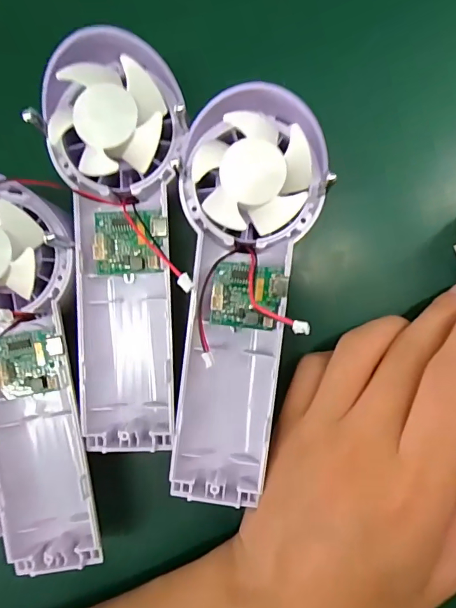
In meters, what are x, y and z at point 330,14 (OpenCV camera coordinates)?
(0.120, -0.338, 0.502)

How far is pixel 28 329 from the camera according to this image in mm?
204

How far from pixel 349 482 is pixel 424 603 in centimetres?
5.8

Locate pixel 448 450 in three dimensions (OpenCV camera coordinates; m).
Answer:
(0.078, 0.051, 0.152)

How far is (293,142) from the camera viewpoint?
0.565 ft

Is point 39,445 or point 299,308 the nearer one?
point 39,445

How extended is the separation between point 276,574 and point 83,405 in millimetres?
107

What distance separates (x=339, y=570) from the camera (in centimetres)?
16.0

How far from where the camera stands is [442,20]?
1.583 feet

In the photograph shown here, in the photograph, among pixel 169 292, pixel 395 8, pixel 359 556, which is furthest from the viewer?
pixel 395 8

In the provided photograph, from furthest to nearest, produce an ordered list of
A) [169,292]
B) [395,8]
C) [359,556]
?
1. [395,8]
2. [169,292]
3. [359,556]

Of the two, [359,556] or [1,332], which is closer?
[359,556]

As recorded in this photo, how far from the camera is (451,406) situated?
15.4 centimetres

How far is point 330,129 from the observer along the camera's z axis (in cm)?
54.0

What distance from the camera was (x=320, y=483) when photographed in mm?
169

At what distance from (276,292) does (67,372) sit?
0.328 ft

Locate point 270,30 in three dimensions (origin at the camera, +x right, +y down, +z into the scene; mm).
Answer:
(50, -319, 504)

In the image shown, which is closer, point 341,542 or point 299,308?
point 341,542

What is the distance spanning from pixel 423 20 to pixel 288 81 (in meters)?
0.16

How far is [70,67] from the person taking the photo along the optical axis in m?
0.18

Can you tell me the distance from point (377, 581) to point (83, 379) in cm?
14.3

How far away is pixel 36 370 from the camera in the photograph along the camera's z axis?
0.633 ft

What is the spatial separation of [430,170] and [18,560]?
55.5cm
